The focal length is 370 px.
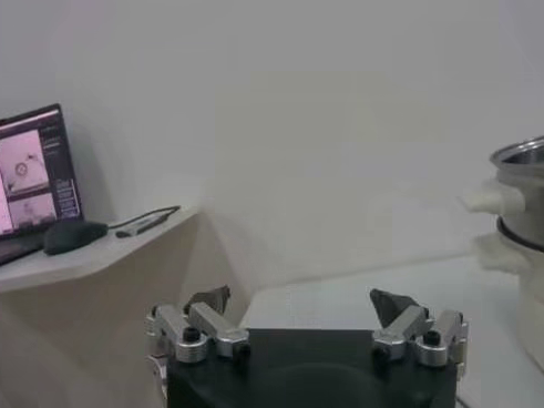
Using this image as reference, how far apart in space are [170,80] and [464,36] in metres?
0.55

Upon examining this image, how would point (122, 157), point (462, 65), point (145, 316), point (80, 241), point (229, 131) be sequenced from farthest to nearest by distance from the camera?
point (145, 316) → point (122, 157) → point (229, 131) → point (462, 65) → point (80, 241)

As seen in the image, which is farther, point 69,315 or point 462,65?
point 69,315

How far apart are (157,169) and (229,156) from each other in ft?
0.53

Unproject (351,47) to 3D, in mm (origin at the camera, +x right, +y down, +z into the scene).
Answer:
(146, -285, 656)

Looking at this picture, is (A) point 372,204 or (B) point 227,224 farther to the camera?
(B) point 227,224

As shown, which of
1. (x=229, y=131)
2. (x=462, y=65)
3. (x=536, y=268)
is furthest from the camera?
(x=229, y=131)

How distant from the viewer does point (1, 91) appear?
0.82 meters

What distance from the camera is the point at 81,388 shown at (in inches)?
36.53

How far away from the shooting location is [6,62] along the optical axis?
0.80 metres

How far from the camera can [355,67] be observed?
2.170ft

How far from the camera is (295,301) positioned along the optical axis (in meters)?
0.68

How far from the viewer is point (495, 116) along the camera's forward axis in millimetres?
628

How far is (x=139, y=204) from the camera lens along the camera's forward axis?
802 millimetres

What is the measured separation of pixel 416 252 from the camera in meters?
0.70

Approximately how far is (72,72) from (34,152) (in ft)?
0.60

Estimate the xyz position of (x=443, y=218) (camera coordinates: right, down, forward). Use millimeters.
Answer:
(327, 29, 678)

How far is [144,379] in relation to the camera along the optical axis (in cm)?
88.7

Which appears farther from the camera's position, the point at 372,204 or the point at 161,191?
the point at 161,191

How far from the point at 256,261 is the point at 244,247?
0.04 metres

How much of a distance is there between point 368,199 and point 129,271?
552 mm

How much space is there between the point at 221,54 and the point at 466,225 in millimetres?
571

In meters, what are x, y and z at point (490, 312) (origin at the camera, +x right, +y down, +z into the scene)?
(0.298, 0.147, 0.481)
